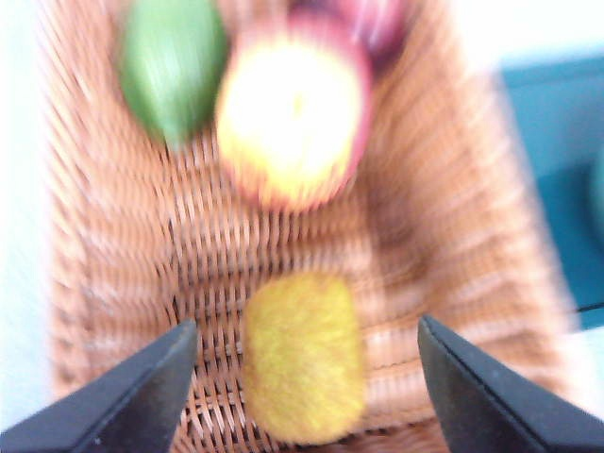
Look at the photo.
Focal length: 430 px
Aiming the tool tip at the dark purple fruit seen at x=377, y=24 without moving forward requires 0.033 meters right and 0.090 meters up.
To center on the green fruit seen at x=172, y=67, the arm must translate left.
The fingertips would come level with the golden oval fruit after a forward move of 0.038 meters.
Right now, the red-yellow apple is 0.097 meters from the gripper tips.
In camera coordinates, the green fruit seen at x=172, y=67 has a depth of 0.208 meters.
Laterally, the golden oval fruit lies away from the gripper tips by 0.003 meters left.
